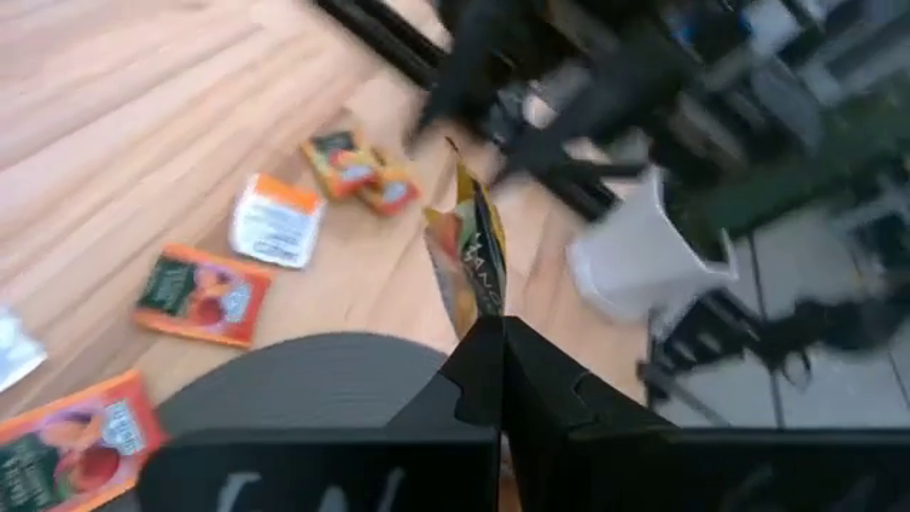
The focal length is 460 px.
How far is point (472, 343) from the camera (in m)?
0.088
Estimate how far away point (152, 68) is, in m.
0.394
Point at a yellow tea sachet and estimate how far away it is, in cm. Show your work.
Position in the image: (462, 233)
Opposite edges: (430, 252), (502, 231)
Span in the image = sqrt((502 - 430)^2 + (252 - 231)^2) = 75 px
Real span: about 2.1 cm
Depth = focal length * real span / span in the image = 460 * 2.1 / 75 = 12.9 cm
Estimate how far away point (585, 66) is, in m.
0.187
